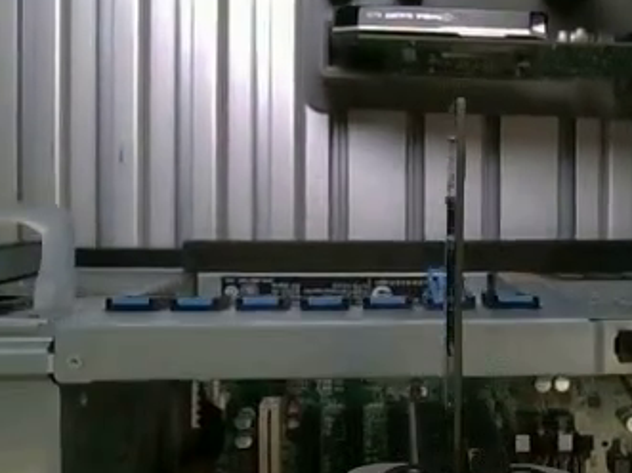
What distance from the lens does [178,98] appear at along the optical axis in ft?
1.28

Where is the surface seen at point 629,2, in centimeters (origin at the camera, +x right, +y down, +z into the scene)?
(16.0, -12.0, 36.7)

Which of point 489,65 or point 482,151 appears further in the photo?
point 482,151

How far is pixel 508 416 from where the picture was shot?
36.7cm

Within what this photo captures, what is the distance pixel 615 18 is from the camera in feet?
1.20

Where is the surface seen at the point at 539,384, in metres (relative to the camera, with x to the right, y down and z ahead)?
(0.109, 0.072, 0.358)

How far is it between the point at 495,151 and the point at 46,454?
25.4 cm

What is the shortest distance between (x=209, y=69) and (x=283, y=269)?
0.361 ft

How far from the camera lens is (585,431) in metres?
0.36

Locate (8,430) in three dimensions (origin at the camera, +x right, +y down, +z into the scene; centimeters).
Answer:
(-8.9, 5.6, 22.9)

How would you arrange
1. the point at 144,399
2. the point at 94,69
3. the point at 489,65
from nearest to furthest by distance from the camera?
1. the point at 144,399
2. the point at 489,65
3. the point at 94,69

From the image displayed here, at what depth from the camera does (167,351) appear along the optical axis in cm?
22.1

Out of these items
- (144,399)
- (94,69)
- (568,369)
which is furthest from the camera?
(94,69)

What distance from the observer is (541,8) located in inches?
14.51

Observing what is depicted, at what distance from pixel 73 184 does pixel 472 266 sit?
206mm

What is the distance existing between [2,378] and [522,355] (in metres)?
0.15

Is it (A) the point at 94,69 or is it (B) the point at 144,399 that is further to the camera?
(A) the point at 94,69

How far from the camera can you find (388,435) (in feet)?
1.21

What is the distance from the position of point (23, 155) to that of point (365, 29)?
19.6 cm

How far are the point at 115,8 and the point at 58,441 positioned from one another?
241 millimetres

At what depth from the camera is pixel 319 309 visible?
0.831 ft

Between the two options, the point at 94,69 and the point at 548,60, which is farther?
the point at 94,69

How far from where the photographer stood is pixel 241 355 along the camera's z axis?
22.0cm
